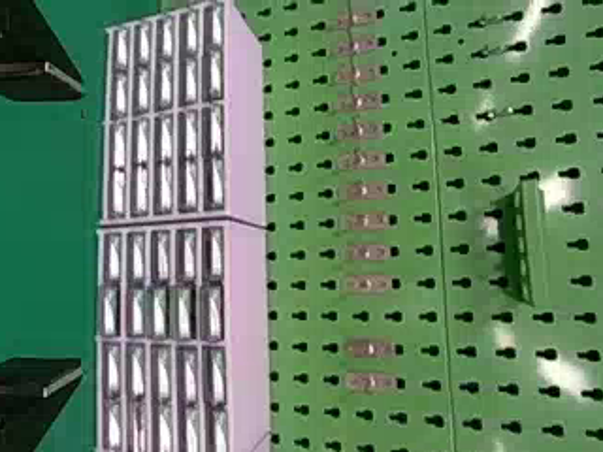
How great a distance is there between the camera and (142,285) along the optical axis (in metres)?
0.569

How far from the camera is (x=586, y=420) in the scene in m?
0.557

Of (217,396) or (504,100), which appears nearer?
(217,396)

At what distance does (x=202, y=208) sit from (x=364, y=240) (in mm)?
259

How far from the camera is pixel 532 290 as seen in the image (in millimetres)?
520

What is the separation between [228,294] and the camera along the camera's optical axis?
21.33 inches

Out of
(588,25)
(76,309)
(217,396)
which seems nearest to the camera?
(217,396)

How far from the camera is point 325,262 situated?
66.6cm

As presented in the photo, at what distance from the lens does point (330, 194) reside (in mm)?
695

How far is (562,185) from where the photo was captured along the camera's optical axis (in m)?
0.595

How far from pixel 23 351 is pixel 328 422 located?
0.447 metres

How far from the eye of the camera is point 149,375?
0.551 m

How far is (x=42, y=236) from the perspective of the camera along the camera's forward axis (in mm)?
518

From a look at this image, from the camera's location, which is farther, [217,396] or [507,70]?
[507,70]

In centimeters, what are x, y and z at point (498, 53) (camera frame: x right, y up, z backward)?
(29.7, 26.2, -63.8)

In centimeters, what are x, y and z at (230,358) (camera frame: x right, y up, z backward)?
(-9.4, -17.6, -53.2)

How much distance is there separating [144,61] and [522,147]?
1.929 feet

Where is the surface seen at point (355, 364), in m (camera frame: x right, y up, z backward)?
(0.082, -0.215, -0.636)

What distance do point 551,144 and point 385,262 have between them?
288 millimetres

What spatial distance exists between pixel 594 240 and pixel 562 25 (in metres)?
0.315

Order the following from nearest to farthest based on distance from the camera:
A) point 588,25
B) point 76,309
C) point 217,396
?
point 217,396
point 76,309
point 588,25

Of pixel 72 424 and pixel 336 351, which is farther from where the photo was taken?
pixel 336 351

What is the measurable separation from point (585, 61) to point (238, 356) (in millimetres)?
646
